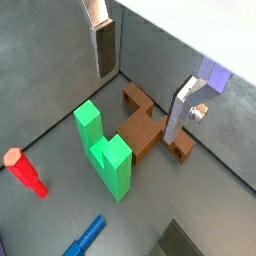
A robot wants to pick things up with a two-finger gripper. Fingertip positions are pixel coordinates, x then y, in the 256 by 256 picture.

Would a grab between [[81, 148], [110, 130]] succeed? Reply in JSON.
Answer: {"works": true}

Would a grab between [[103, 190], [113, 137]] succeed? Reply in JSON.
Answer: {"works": true}

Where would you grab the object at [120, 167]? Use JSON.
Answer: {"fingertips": [[82, 151], [111, 129]]}

